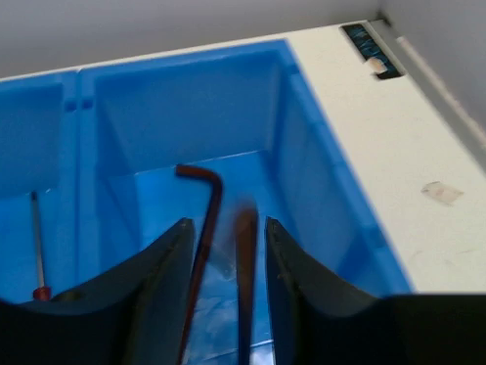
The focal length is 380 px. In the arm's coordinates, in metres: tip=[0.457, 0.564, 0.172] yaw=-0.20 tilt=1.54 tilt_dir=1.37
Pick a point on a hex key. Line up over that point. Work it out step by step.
Hex key: at (182, 170)
Spot straight below the gripper: (231, 337)
Gap right in the picture ≈ -0.048 m
Gap up in the picture ≈ 0.140 m
Picture right, in the arm's axes = (cos(yaw), sin(yaw)) = (cos(-0.20), sin(-0.20)) = (0.980, -0.199)
Picture up, in the arm's axes = (-sin(yaw), cos(yaw)) = (0.199, 0.980)
Move = gap right * picture right + gap up * picture up = -0.048 * (0.980, -0.199) + 0.140 * (0.199, 0.980) = (-0.019, 0.147) m
Target = tip + move = (0.457, 0.564) + (-0.019, 0.147) = (0.438, 0.711) m
Length of the move = sqrt((-0.019)^2 + 0.147^2) = 0.148 m
Already lined up (within 0.02 m)? 0.148 >= 0.02, so no
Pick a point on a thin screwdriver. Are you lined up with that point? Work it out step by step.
Thin screwdriver: at (41, 293)
Spot straight below the gripper: (231, 337)
Gap right in the picture ≈ -0.137 m
Gap up in the picture ≈ 0.027 m
Picture right, in the arm's axes = (cos(yaw), sin(yaw)) = (cos(-0.20), sin(-0.20)) = (0.980, -0.199)
Picture up, in the arm's axes = (-sin(yaw), cos(yaw)) = (0.199, 0.980)
Move = gap right * picture right + gap up * picture up = -0.137 * (0.980, -0.199) + 0.027 * (0.199, 0.980) = (-0.129, 0.054) m
Target = tip + move = (0.457, 0.564) + (-0.129, 0.054) = (0.328, 0.618) m
Length of the move = sqrt((-0.129)^2 + 0.054^2) = 0.140 m
Lined up (within 0.02 m)? 0.140 >= 0.02, so no
